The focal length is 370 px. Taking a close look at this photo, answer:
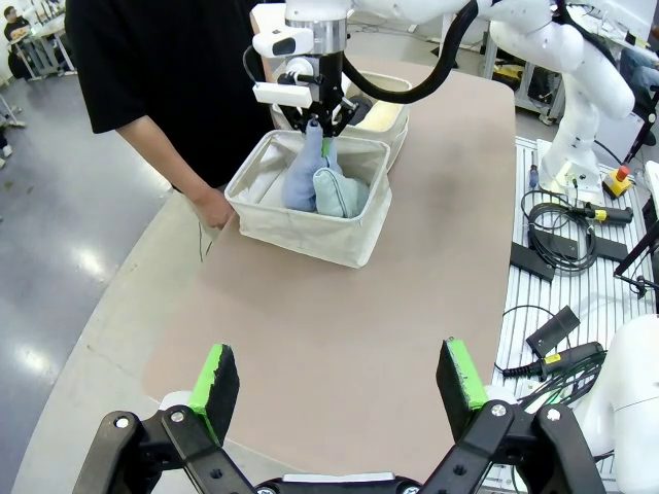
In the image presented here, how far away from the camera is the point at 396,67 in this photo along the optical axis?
110.9 cm

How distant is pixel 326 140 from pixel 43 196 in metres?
2.80

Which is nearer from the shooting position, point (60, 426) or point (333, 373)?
point (333, 373)

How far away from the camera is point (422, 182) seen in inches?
32.26

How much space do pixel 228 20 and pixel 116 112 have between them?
0.31 meters

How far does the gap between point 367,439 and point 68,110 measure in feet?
13.16

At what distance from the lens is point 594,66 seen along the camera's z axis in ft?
2.01

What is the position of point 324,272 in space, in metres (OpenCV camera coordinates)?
(-0.006, 0.040, 0.711)

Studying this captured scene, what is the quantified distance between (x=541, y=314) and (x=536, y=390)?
19.4cm

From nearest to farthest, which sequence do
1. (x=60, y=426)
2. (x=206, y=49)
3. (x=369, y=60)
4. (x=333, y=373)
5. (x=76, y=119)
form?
1. (x=333, y=373)
2. (x=206, y=49)
3. (x=369, y=60)
4. (x=60, y=426)
5. (x=76, y=119)

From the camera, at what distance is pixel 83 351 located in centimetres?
157.4

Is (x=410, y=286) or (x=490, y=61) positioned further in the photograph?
(x=490, y=61)

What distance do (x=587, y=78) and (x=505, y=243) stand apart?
1.492ft

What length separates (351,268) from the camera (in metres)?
0.71

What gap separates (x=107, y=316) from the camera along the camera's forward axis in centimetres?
168.3

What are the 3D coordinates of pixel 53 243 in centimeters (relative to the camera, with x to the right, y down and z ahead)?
(-182.6, -5.3, 200.7)

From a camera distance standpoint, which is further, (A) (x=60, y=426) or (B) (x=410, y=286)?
(A) (x=60, y=426)

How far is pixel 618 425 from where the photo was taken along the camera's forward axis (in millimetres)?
345

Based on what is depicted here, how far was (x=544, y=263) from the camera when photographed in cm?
83.0

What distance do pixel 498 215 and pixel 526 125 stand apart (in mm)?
1960

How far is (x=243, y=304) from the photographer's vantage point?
687 mm

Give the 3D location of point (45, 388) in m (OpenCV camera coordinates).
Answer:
(-1.484, 0.721, 1.466)

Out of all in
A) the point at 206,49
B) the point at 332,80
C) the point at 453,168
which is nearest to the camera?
the point at 332,80
